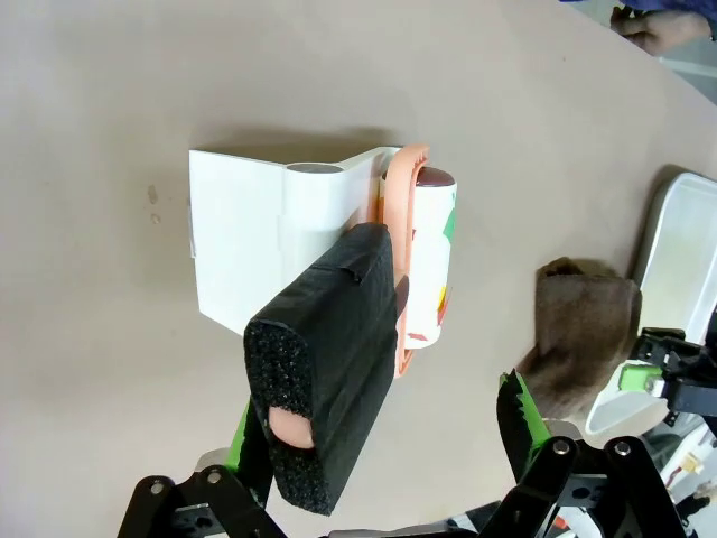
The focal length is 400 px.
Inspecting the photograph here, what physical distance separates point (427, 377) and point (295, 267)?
21.9cm

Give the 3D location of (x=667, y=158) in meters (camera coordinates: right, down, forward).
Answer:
(0.328, -0.144, 0.340)

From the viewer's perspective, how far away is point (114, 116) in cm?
17.7

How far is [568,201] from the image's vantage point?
0.313 m

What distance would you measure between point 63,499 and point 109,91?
35.6cm

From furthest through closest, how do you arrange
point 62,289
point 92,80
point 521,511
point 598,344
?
point 598,344
point 62,289
point 92,80
point 521,511

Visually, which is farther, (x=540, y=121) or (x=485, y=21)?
(x=540, y=121)

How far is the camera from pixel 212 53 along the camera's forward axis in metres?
0.181

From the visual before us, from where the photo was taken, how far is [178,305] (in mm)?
239

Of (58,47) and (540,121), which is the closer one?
(58,47)

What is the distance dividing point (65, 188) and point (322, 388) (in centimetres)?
19.6

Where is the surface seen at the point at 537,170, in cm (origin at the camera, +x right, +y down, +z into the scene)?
(13.3, -9.3, 28.8)

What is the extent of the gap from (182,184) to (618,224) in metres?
0.386

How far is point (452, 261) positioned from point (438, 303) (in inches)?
3.05

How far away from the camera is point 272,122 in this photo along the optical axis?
211 millimetres

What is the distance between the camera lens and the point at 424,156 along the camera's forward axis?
0.623ft

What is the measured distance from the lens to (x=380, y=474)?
388mm

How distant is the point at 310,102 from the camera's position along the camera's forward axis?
0.699 ft

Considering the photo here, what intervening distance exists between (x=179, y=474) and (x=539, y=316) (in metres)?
0.356

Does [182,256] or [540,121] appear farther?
[540,121]

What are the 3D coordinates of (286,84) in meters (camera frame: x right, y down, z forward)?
(-0.045, -0.115, 0.204)

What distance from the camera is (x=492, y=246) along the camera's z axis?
305 millimetres

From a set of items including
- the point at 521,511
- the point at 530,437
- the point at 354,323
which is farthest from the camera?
the point at 354,323
